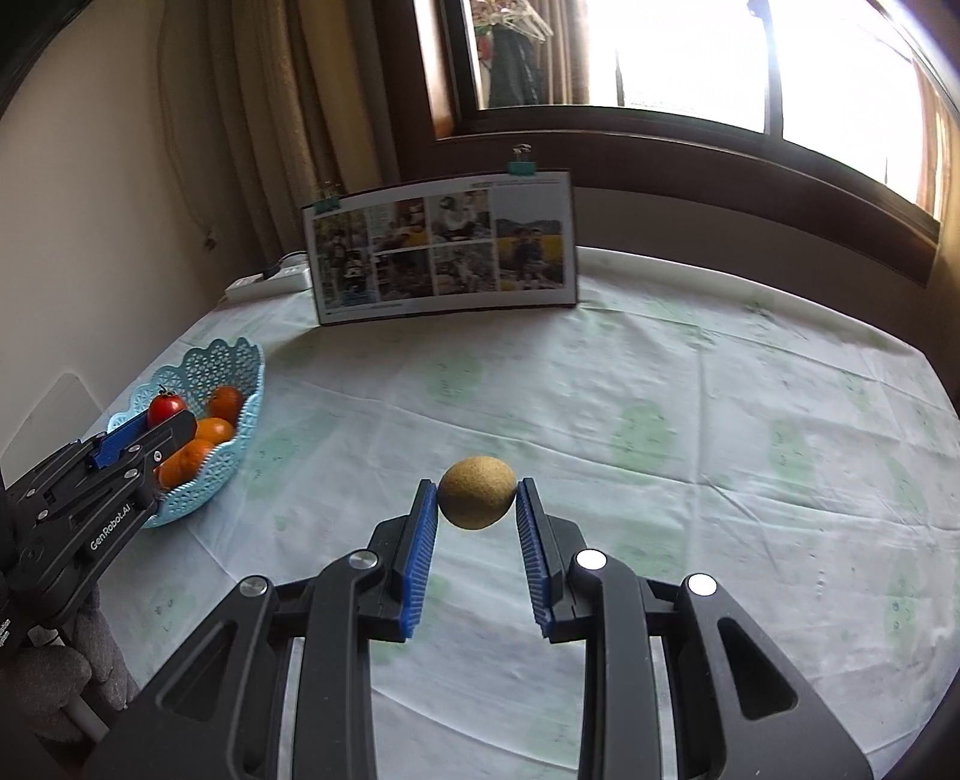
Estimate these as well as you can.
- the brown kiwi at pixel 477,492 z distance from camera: 4.5 inches
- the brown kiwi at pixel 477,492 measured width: 1.0 inches
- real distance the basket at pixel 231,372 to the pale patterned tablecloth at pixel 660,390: 15.1 inches
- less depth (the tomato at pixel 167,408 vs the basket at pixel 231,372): The tomato
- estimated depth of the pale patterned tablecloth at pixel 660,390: 10.2 inches
